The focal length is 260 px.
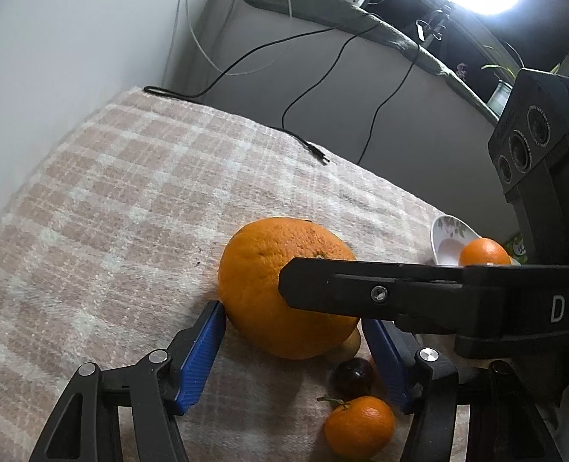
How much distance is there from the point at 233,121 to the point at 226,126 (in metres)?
0.014

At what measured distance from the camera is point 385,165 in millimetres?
594

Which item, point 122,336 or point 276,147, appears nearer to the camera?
point 122,336

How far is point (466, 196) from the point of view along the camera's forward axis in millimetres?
635

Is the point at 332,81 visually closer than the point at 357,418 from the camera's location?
No

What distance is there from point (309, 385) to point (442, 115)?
596 millimetres

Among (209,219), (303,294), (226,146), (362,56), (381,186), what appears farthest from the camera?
(362,56)

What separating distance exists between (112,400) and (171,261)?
9.3 cm

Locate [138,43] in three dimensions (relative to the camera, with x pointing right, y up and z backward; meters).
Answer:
(-0.177, 0.224, -0.216)

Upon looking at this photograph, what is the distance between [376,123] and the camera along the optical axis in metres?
0.515

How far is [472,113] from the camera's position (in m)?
0.451

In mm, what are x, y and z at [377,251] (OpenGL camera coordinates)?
(83, -18, -224)

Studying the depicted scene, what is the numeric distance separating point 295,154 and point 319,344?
20.8 centimetres

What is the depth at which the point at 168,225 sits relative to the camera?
156 millimetres

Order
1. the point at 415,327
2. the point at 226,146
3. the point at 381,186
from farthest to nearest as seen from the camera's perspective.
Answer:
1. the point at 381,186
2. the point at 226,146
3. the point at 415,327

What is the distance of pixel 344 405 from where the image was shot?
0.366 feet

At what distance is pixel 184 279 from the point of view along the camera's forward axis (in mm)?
139

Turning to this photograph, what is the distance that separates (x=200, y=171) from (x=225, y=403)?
163 mm

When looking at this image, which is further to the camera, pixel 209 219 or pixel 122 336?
pixel 209 219

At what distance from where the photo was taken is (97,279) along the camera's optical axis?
115 mm

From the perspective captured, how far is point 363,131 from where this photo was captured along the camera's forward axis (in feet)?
1.751

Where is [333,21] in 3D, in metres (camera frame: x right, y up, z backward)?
(0.082, 0.381, -0.357)

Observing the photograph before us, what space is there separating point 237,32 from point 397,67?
317 millimetres
